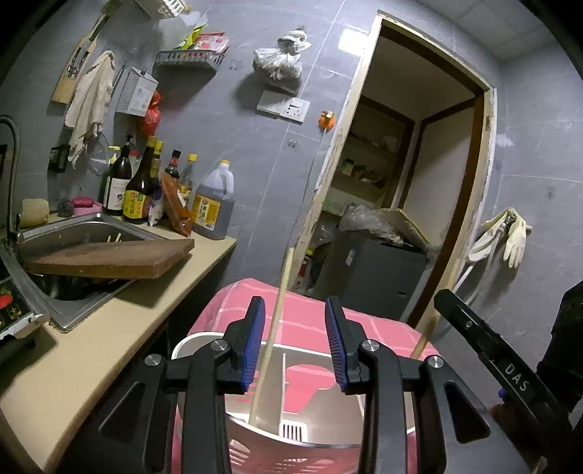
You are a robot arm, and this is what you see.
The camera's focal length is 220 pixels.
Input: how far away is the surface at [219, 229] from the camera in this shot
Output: Roughly 69.3 cm.
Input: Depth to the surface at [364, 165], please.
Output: Roughly 198.5 cm.
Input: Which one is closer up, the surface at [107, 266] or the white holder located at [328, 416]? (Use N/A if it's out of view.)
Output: The white holder located at [328, 416].
